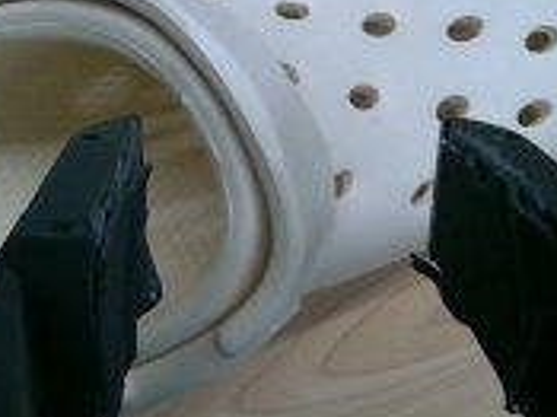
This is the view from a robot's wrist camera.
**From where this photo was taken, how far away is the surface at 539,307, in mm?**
80

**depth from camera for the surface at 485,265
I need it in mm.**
94

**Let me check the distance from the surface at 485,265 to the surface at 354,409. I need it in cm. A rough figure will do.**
13

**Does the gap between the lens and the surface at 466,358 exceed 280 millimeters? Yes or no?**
no

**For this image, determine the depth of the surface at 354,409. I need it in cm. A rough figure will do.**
21

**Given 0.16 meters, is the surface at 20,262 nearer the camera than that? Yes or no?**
yes

